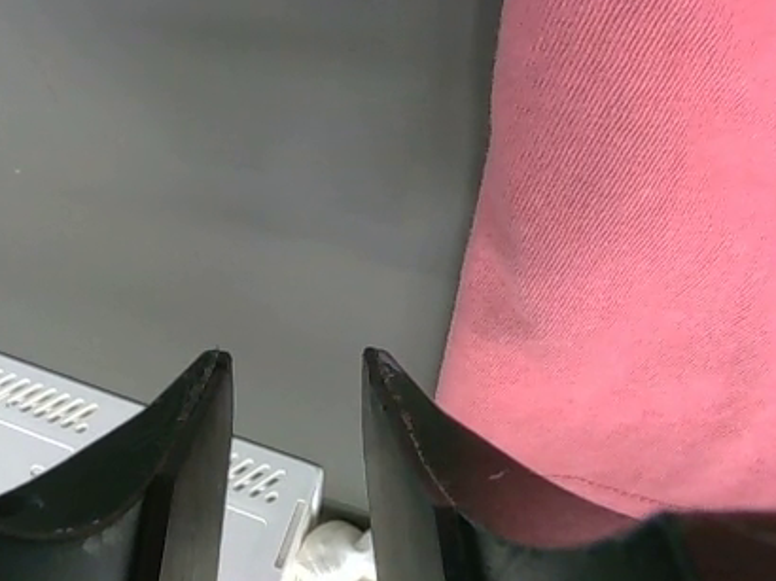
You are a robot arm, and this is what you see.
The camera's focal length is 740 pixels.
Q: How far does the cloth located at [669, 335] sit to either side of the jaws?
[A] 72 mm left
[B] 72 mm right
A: B
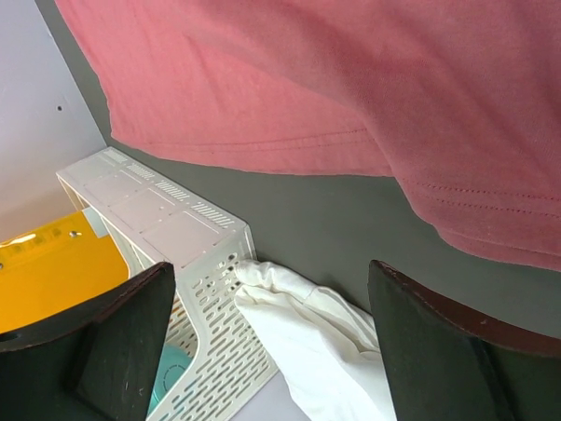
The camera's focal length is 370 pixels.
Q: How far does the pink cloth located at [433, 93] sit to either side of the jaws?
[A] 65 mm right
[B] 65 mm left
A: A
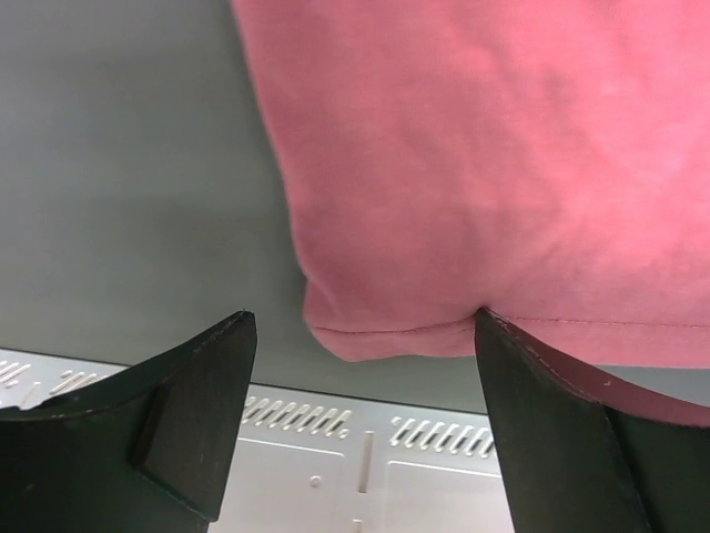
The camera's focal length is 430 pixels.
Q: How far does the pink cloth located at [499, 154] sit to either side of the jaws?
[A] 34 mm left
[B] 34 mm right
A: B
